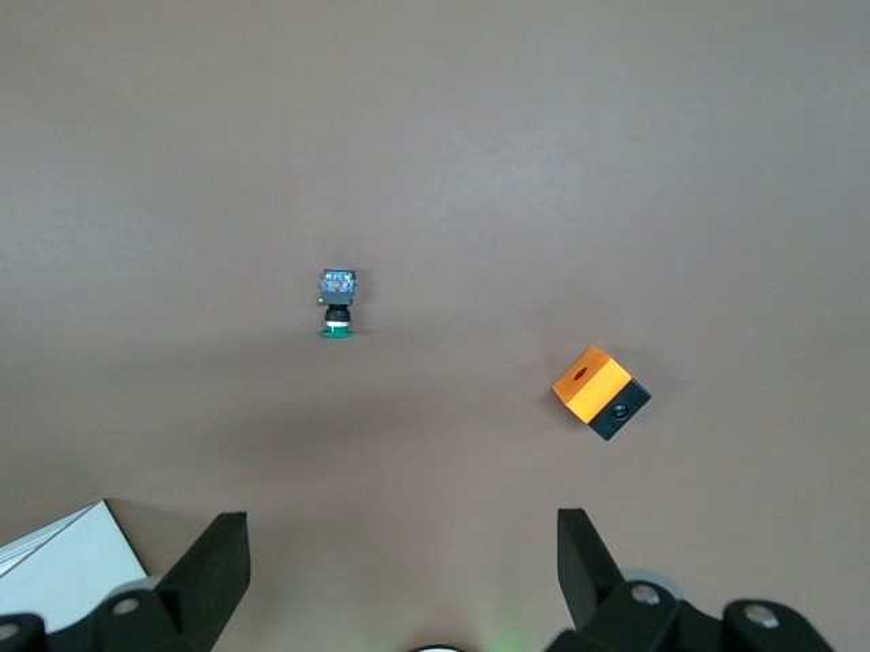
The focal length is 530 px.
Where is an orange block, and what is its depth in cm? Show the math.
Pixel: (598, 391)
Edge pixels: (572, 365), (628, 421)
Span in the image = √((628 − 572)² + (421 − 365)²) = 79 px
True span ≈ 9.1 cm
Distance = focal length × true span / span in the image = 530 × 9.1 / 79 = 61.1 cm
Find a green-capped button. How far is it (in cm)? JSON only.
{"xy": [336, 303], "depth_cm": 60.7}
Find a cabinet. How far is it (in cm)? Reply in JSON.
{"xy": [61, 563], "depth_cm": 57.5}
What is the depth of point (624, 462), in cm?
66.6
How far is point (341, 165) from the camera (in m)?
0.606
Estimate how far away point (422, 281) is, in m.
0.628
